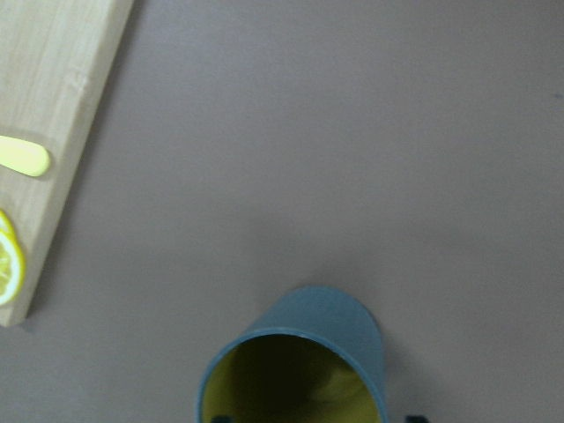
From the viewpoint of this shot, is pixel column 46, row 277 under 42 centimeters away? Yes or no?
Yes
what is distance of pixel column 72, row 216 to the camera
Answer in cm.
29.7 centimeters
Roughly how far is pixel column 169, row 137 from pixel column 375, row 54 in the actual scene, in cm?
14.3 centimeters
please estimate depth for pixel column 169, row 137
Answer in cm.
27.7 centimeters
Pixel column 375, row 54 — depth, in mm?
244 millimeters
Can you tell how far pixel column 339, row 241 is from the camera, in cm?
25.4 centimeters
